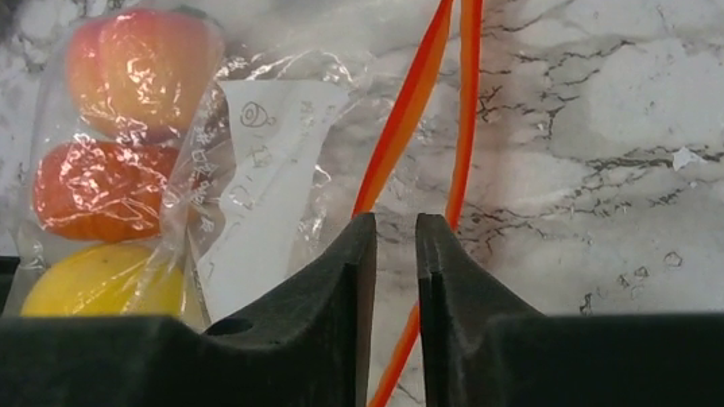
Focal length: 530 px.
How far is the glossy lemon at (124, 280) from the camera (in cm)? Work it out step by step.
Physical size ≈ 6.9 cm
Edges: (39, 280), (182, 280)
Size in pixels = 182 - 39 = 143 px
Depth = focal length · physical size / size in pixels = 530 · 6.9 / 143 = 25.6 cm
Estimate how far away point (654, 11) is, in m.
0.21
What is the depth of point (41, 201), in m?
0.27
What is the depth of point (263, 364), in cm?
4.5
